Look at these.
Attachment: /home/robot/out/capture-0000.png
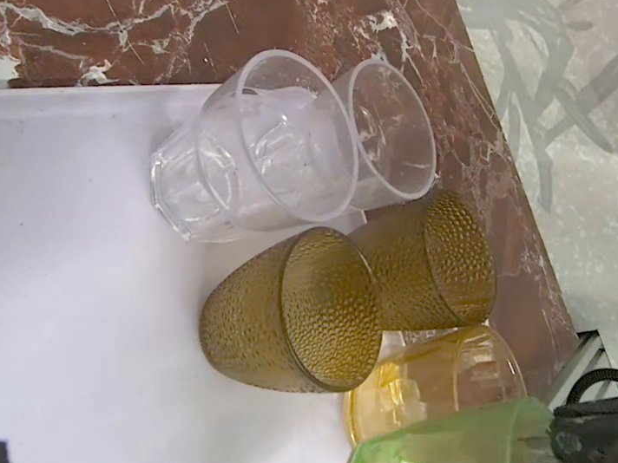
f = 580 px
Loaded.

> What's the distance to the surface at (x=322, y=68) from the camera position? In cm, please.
46.5
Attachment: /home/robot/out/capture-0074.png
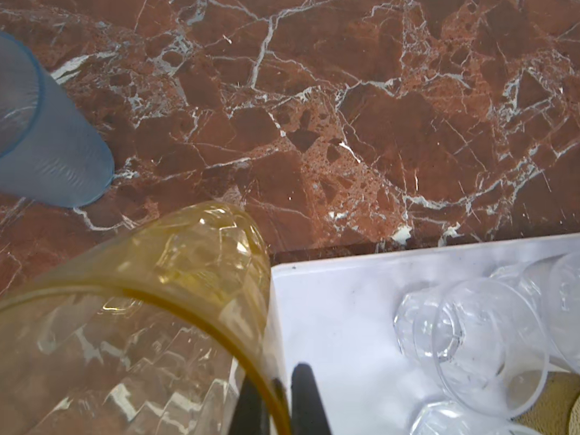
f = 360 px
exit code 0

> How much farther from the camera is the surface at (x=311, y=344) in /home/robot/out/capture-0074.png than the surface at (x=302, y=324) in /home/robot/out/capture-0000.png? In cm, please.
5.7
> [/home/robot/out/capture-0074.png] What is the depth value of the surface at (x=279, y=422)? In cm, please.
7.8
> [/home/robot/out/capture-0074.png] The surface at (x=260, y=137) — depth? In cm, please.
35.6
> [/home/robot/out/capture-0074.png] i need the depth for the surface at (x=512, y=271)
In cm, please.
35.8
